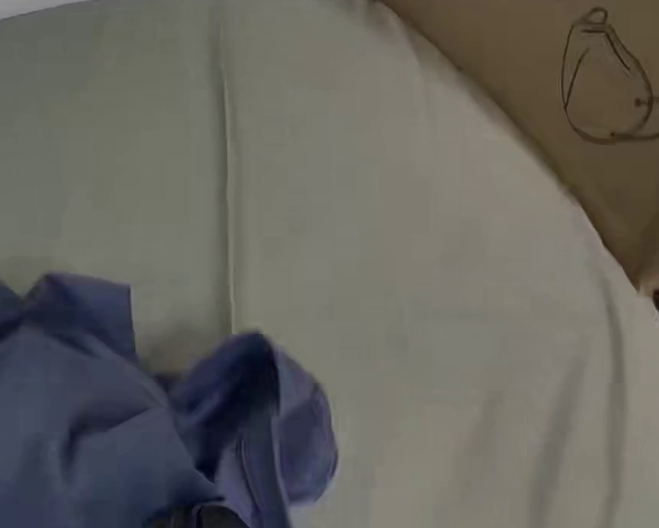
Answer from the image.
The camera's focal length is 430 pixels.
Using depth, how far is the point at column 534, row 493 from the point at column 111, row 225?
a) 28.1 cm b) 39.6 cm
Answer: a
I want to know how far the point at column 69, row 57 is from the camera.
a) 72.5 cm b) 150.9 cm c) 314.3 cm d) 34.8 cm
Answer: d
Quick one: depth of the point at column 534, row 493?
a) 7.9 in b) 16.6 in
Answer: a
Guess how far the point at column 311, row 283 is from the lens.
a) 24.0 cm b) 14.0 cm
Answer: a
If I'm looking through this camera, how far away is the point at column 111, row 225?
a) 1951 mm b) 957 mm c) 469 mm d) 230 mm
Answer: d
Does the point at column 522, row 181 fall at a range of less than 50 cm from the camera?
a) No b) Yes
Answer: b
